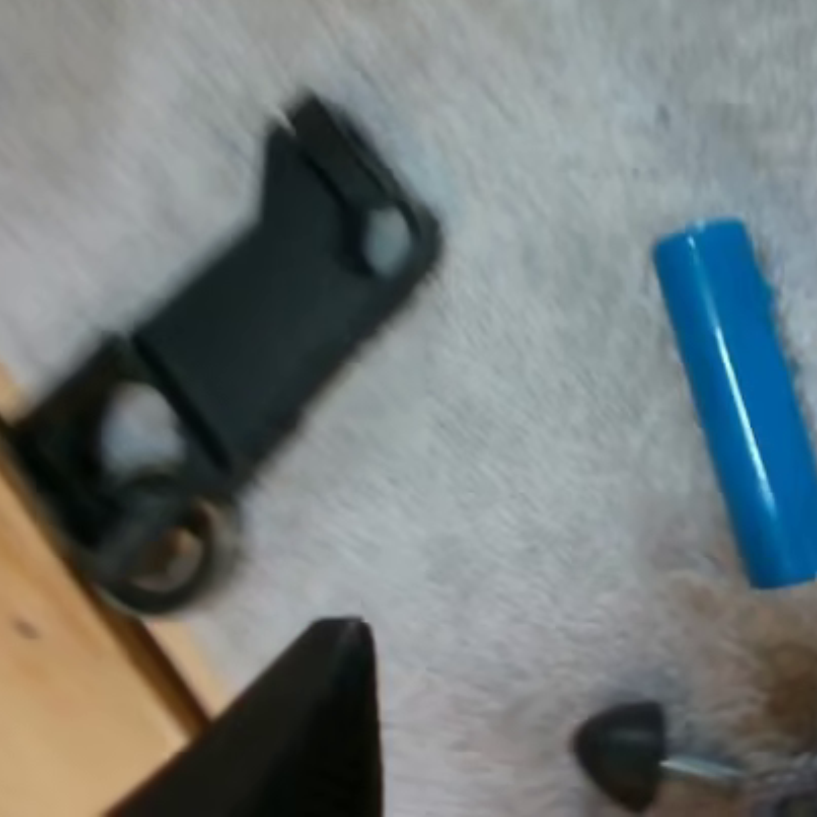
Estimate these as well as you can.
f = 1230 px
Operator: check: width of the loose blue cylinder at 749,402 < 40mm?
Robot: Yes
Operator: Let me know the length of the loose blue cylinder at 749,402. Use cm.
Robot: It's 6.4cm long.
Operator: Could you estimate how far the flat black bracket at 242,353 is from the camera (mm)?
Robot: About 238mm.
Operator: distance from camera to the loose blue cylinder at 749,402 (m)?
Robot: It's 0.214m away.
